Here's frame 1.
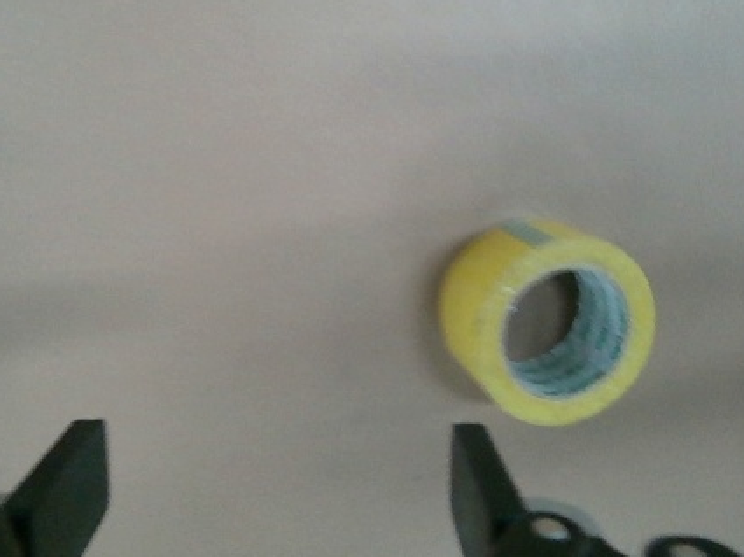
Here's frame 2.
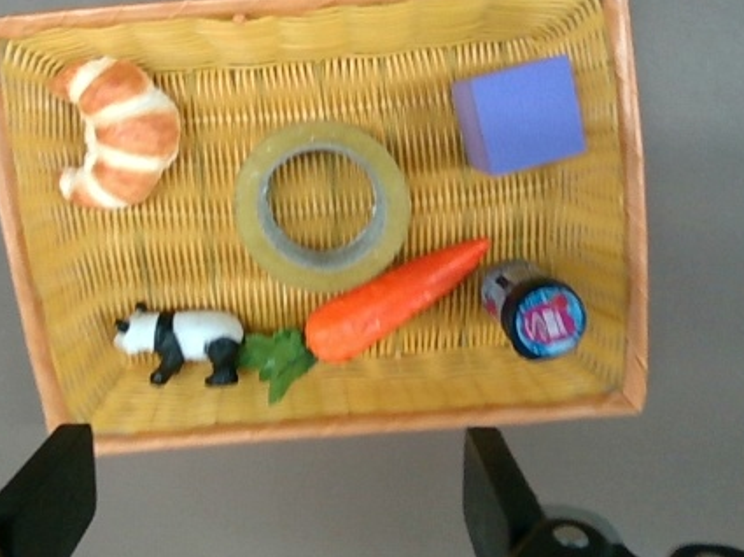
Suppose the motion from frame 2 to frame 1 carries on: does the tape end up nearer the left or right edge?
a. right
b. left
a
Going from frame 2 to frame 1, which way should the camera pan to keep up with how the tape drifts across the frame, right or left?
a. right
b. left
a
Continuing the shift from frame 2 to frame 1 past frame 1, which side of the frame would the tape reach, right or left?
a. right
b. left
a
